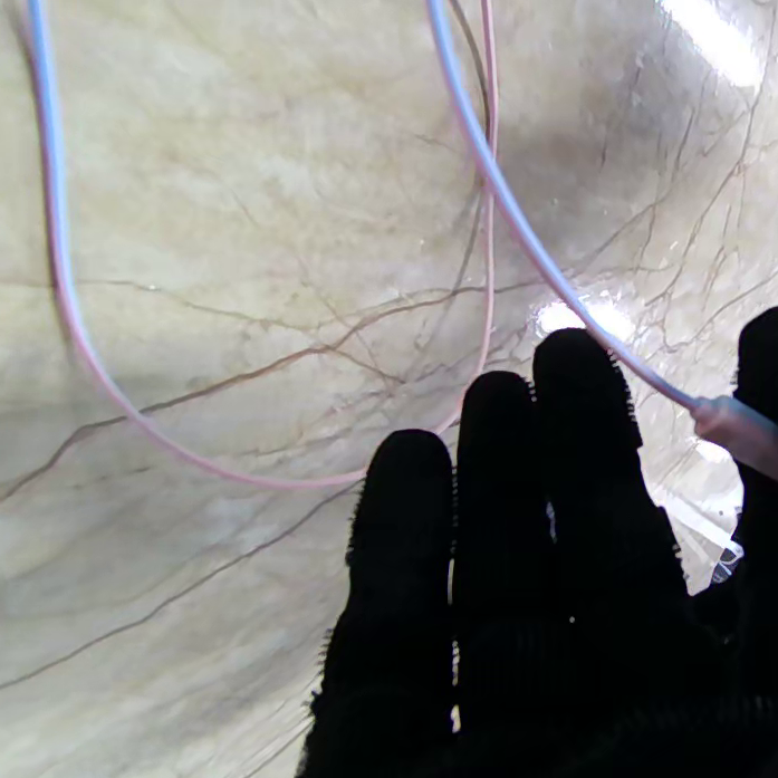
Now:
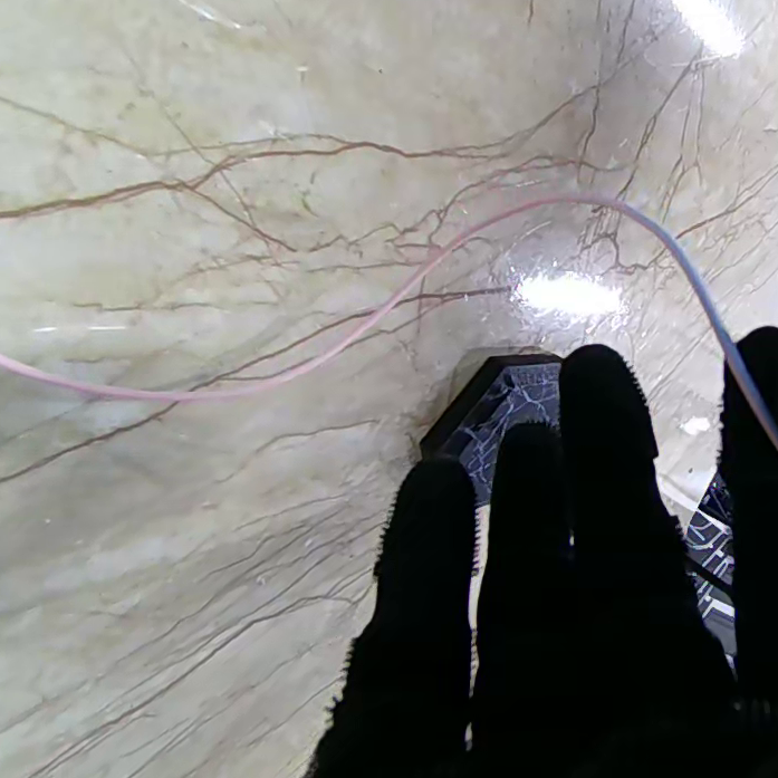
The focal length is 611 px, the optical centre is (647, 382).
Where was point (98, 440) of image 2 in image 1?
[244, 558]
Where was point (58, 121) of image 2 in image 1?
[242, 316]
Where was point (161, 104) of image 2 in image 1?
[317, 290]
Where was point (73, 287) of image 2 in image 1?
[239, 440]
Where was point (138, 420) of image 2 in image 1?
[275, 537]
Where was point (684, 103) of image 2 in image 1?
[727, 201]
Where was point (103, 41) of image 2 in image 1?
[280, 252]
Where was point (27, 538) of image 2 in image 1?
[183, 643]
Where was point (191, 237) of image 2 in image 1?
[329, 386]
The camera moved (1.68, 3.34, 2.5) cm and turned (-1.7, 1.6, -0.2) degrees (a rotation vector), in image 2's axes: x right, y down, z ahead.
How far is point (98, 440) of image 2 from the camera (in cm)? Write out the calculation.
Same point in image 1: (244, 558)
Lens distortion: too large to triangulate
Depth by eye ≈ 16.4 cm
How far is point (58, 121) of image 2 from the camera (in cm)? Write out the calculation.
Same point in image 1: (242, 316)
Lens distortion: too large to triangulate
Depth by eye ≈ 12.6 cm
